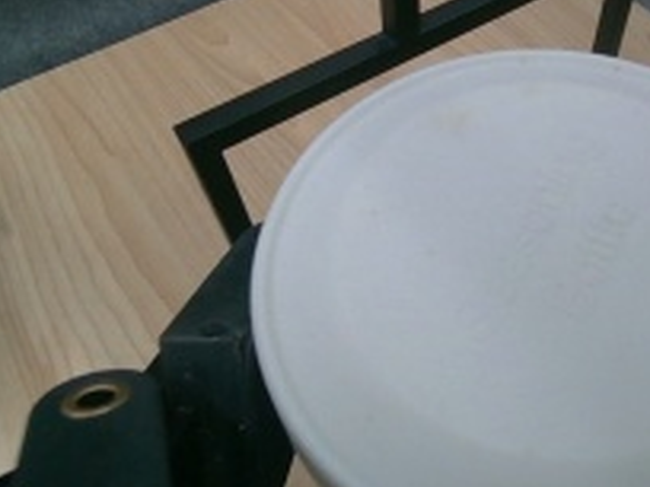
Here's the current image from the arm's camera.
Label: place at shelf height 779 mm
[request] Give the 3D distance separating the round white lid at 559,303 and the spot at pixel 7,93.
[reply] 45.3 cm
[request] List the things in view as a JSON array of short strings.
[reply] ["round white lid", "black metal frame", "light wood-grain surface", "dark gripper part with a brass-coloured ring", "dark grey area in the corner"]
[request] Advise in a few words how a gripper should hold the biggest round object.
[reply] Grip gently by its rim.
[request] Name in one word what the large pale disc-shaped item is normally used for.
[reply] Covering
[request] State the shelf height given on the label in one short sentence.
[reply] The shelf height is 779 mm.
